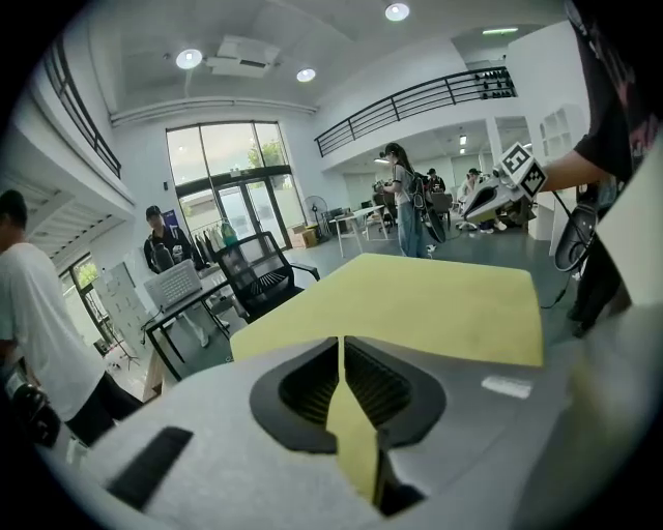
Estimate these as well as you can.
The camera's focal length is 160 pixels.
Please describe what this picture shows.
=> The picture shows a wide-angle view past a gripper's dark jaws towards a yellow surface, with a black mesh chair, tables and several people in a bright, high-ceilinged room with large windows.
Which of the spot at (282, 127) or the spot at (414, 300) is the shorter distance from the camera? Answer in a sentence.
=> It looks like the spot at (414, 300) is nearer.
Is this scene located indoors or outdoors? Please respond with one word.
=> Indoors
Is it the spot at (353, 312) or the spot at (305, 219) that's farther from the camera? Tell me briefly.
=> The spot at (305, 219), by depth.
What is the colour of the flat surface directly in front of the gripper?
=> The flat surface in front of the gripper is yellow.
Tell me by how much the spot at (225, 183) is farther from the camera than the spot at (218, 321). Report lengths in meters. Answer in a sentence.
=> My estimate is 1.82m.
